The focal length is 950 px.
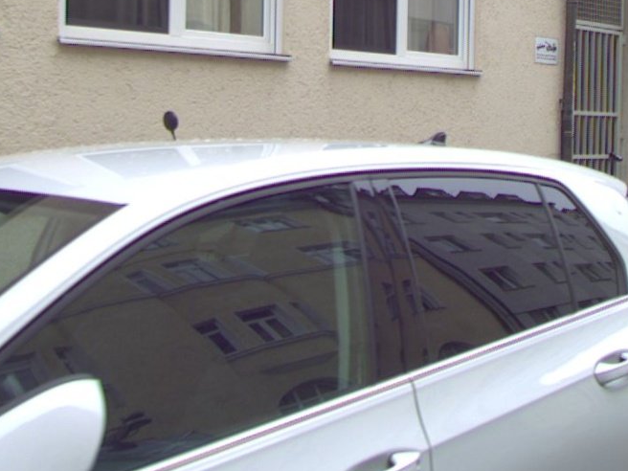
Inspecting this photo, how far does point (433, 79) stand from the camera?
791cm

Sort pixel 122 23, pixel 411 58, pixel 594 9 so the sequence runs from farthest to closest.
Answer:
1. pixel 594 9
2. pixel 411 58
3. pixel 122 23

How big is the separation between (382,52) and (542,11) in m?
2.12

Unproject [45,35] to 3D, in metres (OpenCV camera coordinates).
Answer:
(-1.59, -1.13, 5.46)

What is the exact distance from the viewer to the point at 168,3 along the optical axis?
20.3 feet

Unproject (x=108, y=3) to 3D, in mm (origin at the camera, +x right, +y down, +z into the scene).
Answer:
(-1337, -1447, 6013)

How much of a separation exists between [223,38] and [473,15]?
9.10 ft

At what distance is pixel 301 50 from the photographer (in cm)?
687

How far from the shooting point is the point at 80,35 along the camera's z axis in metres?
5.69

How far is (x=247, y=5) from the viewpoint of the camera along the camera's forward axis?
278 inches

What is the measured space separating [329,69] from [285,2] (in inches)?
24.3

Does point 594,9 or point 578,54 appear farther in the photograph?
point 594,9

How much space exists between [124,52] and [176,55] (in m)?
0.40

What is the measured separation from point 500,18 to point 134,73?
3.88 metres

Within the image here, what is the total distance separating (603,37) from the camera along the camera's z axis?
10.1 m

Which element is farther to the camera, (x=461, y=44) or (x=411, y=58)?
(x=461, y=44)

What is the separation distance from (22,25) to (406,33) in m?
3.94

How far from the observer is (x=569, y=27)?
9.16 metres

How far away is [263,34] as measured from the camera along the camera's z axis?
6.75 meters

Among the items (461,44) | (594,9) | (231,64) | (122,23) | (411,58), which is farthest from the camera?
(594,9)

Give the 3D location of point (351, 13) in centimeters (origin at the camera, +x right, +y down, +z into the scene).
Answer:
(30, -169, 740)

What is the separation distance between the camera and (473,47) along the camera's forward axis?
8.34 meters

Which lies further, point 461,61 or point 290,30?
point 461,61
